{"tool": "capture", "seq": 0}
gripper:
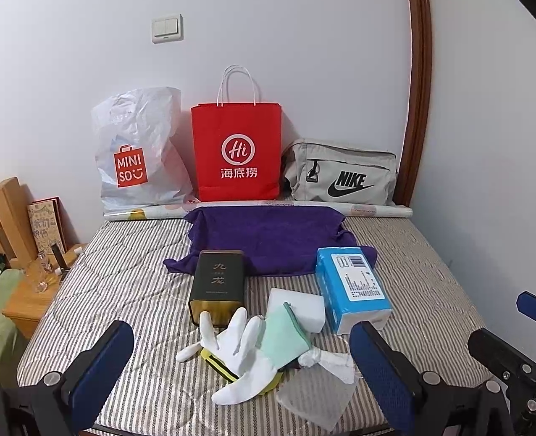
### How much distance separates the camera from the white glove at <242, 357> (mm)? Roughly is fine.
282 millimetres

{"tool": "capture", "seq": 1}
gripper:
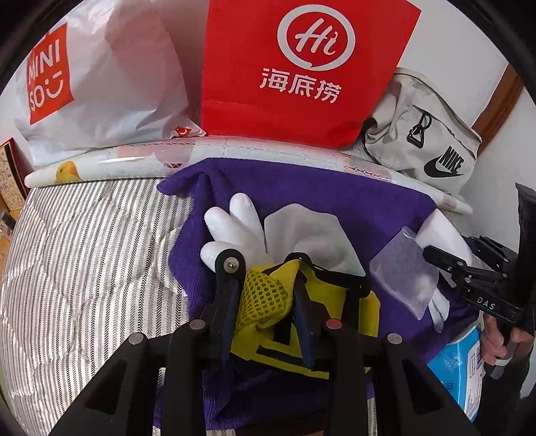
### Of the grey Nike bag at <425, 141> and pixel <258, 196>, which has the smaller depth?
pixel <258, 196>

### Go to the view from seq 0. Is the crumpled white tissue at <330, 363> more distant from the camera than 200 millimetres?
yes

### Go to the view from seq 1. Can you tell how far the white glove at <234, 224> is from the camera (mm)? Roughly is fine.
145 millimetres

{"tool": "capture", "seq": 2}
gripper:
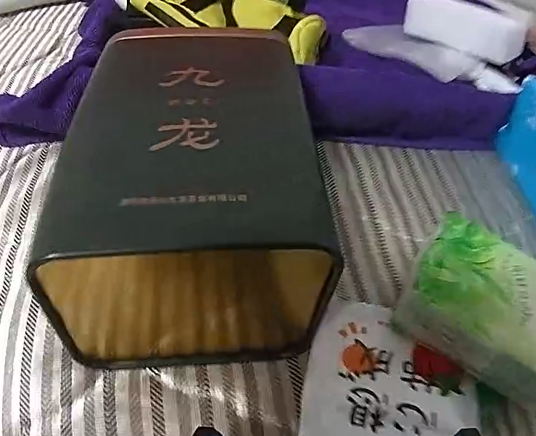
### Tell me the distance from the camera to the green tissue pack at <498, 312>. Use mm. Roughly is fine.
138 millimetres

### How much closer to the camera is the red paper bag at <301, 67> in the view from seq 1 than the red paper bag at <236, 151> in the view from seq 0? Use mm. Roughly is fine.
490 millimetres

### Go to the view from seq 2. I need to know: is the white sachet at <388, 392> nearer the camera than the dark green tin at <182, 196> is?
no

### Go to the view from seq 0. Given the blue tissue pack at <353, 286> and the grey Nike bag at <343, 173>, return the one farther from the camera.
the grey Nike bag

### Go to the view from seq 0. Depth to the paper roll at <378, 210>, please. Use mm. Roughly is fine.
708 millimetres

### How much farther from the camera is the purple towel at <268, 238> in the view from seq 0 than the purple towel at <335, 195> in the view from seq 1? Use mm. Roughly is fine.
371 millimetres

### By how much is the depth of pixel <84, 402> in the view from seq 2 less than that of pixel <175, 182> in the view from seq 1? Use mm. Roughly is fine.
31 millimetres

